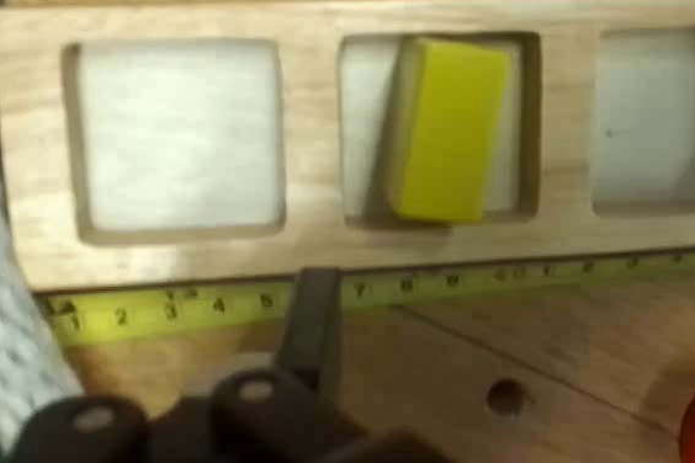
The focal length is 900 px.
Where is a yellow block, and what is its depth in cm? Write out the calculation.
Position in the image: (454, 74)
Endpoints: (434, 220), (456, 42)
Size in the image = sqrt((456 - 434)**2 + (220 - 42)**2) = 179 px
Physical size ~ 3.4 cm
Distance from the camera = focal length * physical size / size in the image = 900 * 3.4 / 179 = 17.1 cm
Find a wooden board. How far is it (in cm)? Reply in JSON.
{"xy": [223, 148], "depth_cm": 17.4}
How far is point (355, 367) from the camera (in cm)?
19.4
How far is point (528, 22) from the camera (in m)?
0.173
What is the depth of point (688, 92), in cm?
18.6
